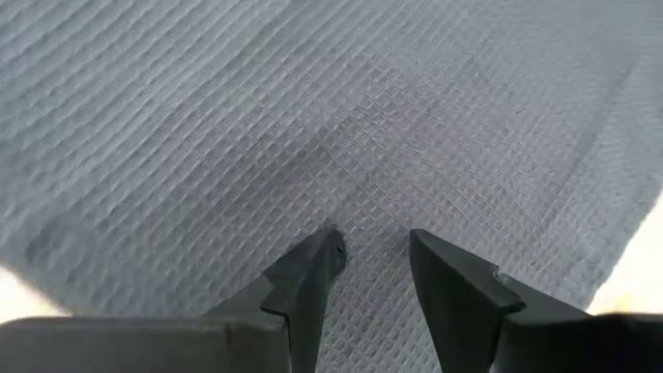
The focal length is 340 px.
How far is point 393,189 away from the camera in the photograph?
95mm

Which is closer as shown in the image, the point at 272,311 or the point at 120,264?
the point at 272,311

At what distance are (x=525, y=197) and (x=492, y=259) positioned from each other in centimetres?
2.2

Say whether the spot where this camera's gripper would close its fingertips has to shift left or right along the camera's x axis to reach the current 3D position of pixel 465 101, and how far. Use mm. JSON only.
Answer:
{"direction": "right", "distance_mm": 28}

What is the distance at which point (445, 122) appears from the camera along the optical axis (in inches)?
3.83

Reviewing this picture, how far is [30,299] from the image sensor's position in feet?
0.266

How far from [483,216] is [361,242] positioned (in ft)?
0.128

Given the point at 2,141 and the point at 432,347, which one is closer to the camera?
the point at 2,141

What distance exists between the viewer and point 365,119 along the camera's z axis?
0.092m

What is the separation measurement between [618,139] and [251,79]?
120 mm

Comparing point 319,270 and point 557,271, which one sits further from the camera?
point 557,271

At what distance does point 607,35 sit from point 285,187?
126mm

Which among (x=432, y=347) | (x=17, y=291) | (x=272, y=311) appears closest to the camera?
(x=272, y=311)

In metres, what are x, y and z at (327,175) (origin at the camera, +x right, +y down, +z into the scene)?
(-0.002, -0.004, 0.090)

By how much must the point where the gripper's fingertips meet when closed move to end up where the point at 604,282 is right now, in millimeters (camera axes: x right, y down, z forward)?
(83, 13, 4)

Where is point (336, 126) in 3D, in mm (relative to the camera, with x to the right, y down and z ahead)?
(1, -17, 90)

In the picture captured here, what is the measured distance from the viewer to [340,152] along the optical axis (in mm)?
91

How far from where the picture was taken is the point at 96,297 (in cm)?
8.5

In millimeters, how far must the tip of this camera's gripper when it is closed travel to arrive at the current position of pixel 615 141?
90

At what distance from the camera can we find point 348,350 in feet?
0.309

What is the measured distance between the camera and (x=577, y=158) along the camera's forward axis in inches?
4.24

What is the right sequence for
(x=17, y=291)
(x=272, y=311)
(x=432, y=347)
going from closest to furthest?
1. (x=272, y=311)
2. (x=17, y=291)
3. (x=432, y=347)

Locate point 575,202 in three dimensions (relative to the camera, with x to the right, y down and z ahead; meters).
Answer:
(0.078, 0.004, 0.108)

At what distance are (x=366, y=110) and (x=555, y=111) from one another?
63mm

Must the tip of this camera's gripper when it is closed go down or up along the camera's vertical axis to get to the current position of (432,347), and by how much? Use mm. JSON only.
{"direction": "down", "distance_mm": 29}

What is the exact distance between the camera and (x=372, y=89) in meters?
0.092

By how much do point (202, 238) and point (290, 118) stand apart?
0.040 meters
